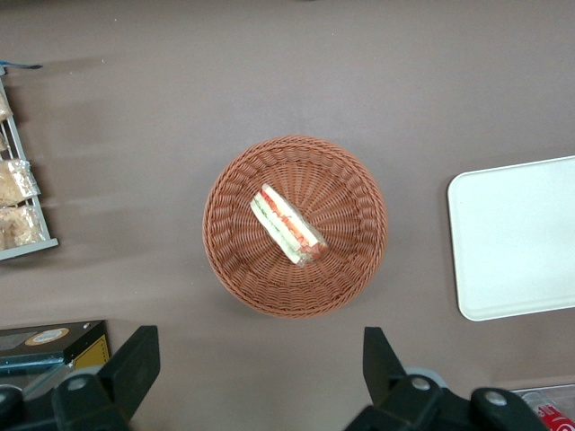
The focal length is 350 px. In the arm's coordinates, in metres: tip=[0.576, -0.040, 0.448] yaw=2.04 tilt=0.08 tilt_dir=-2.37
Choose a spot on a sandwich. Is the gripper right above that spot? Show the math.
Sandwich: at (287, 225)
Spot straight below the gripper: (285, 234)
Gap right in the image ≈ 0.003 m
Gap up in the image ≈ 0.012 m
Image right, in the arm's axes = (cos(yaw), sin(yaw)) = (cos(2.04), sin(2.04)) = (-0.452, 0.892)
Image up, in the arm's axes = (-sin(yaw), cos(yaw)) = (-0.892, -0.452)
Move = gap right * image right + gap up * image up = 0.003 * (-0.452, 0.892) + 0.012 * (-0.892, -0.452) = (-0.012, -0.003) m
New position = tip + move = (0.576, -0.040) + (-0.012, -0.003) = (0.564, -0.043) m
Distance to move = sqrt((-0.012)^2 + (-0.003)^2) = 0.012 m
Lined up (within 0.02 m)? 0.012 < 0.02, so yes
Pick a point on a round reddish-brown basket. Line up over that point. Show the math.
Round reddish-brown basket: at (234, 260)
Spot straight below the gripper: (285, 234)
Gap right in the image ≈ -0.092 m
Gap up in the image ≈ -0.057 m
Image right, in the arm's axes = (cos(yaw), sin(yaw)) = (cos(2.04), sin(2.04)) = (-0.452, 0.892)
Image up, in the arm's axes = (-sin(yaw), cos(yaw)) = (-0.892, -0.452)
Move = gap right * image right + gap up * image up = -0.092 * (-0.452, 0.892) + (-0.057) * (-0.892, -0.452) = (0.092, -0.056) m
New position = tip + move = (0.576, -0.040) + (0.092, -0.056) = (0.668, -0.096) m
Distance to move = sqrt(0.092^2 + (-0.056)^2) = 0.108 m
Lined up already (within 0.02 m)? 0.108 >= 0.02, so no
